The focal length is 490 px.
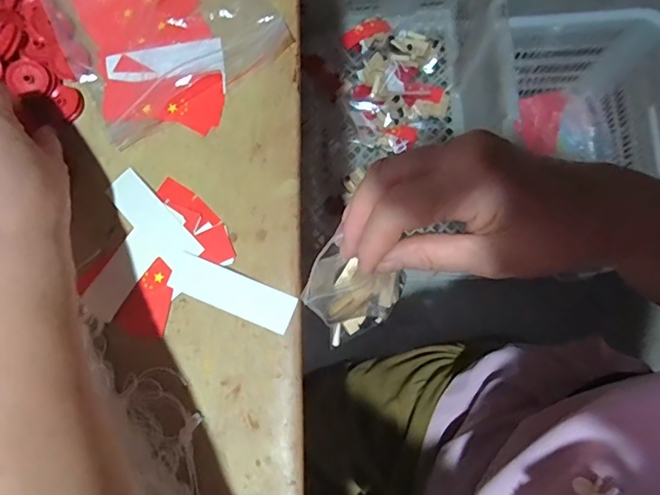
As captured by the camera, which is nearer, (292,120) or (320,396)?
(292,120)

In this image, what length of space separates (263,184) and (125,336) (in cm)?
14.4

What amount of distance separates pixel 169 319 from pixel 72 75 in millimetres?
203

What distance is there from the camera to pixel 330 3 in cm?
71.0

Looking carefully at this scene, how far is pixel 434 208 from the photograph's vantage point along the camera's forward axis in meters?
0.22

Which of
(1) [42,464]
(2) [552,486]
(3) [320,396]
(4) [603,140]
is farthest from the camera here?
(4) [603,140]

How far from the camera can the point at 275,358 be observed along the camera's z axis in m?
0.33

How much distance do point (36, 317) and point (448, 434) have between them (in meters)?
0.37

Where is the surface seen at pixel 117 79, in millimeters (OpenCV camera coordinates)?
(-160, -127, 361)

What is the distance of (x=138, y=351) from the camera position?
0.33 m

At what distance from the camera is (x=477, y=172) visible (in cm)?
21.1

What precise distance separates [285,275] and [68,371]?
0.14 meters

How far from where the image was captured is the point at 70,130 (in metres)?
0.36

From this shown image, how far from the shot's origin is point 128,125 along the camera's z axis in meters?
0.36

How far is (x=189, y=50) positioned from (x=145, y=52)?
3.4 centimetres

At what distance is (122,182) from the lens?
1.162ft

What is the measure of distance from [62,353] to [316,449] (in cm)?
41.6

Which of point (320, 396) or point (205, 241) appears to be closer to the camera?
point (205, 241)

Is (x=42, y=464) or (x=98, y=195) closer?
(x=42, y=464)

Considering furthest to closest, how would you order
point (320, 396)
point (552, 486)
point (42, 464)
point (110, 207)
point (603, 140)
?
point (603, 140)
point (320, 396)
point (110, 207)
point (552, 486)
point (42, 464)

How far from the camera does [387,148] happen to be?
75.5cm

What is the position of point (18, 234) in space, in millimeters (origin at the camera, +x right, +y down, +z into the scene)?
(-174, -7, 266)

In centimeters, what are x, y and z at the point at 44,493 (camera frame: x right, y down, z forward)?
(-12.0, 10.4, 20.2)
